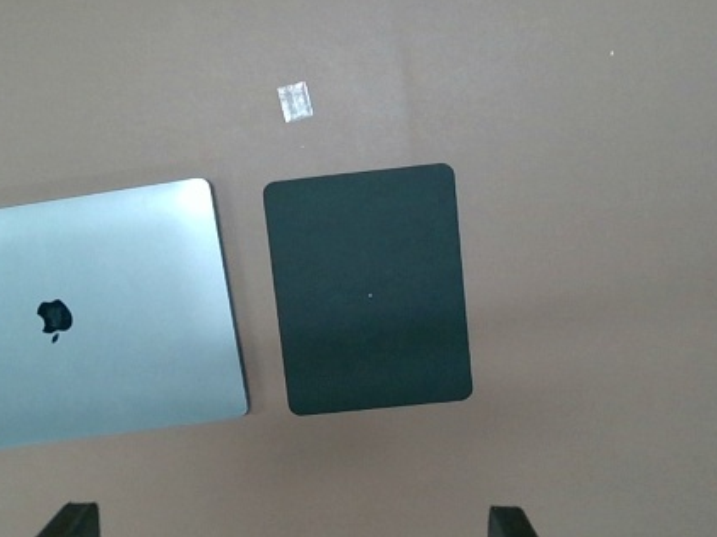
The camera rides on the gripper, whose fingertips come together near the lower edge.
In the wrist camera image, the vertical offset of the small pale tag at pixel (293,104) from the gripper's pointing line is 0.169 m up.
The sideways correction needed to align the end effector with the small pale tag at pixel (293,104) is 0.027 m left.
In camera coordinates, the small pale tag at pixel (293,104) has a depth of 0.555 m.
